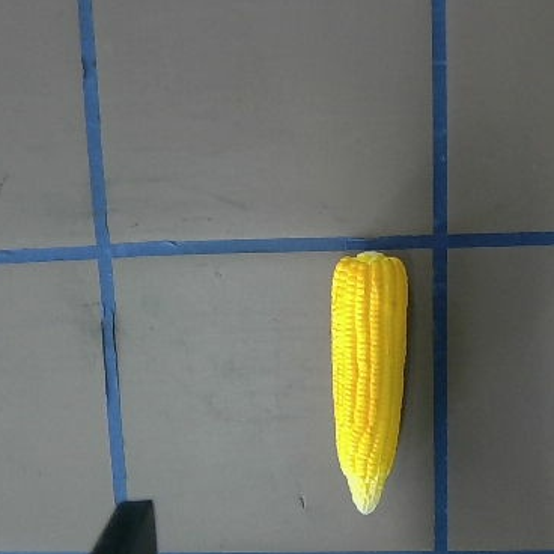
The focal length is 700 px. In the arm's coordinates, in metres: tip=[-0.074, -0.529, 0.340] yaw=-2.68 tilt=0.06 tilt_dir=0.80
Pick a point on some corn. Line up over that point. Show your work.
Corn: at (369, 288)
Where the gripper would land: (353, 296)
Error right in the picture ≈ 0.010 m
Error up in the picture ≈ 0.005 m
Picture right, in the arm's axes = (cos(yaw), sin(yaw)) = (cos(-2.68), sin(-2.68)) = (-0.895, -0.445)
Picture up, in the arm's axes = (-sin(yaw), cos(yaw)) = (0.445, -0.895)
Move = error right × picture right + error up × picture up = 0.010 × (-0.895, -0.445) + 0.005 × (0.445, -0.895) = (-0.007, -0.009) m
Target = tip + move = (-0.074, -0.529) + (-0.007, -0.009) = (-0.081, -0.538) m
Distance to move = √((-0.007)² + (-0.009)²) = 0.011 m
Lined up to begin with (within 0.02 m)? 0.011 < 0.02, so yes
